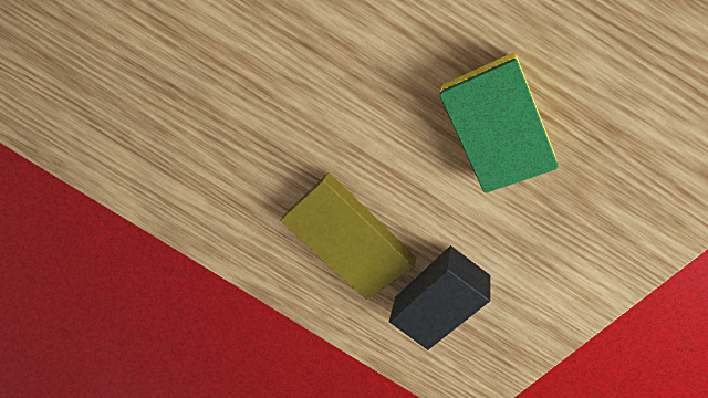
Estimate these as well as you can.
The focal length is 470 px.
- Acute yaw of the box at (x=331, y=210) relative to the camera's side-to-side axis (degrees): 43
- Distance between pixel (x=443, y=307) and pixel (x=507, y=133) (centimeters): 18
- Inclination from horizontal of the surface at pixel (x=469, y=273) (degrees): 90
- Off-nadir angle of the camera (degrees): 31
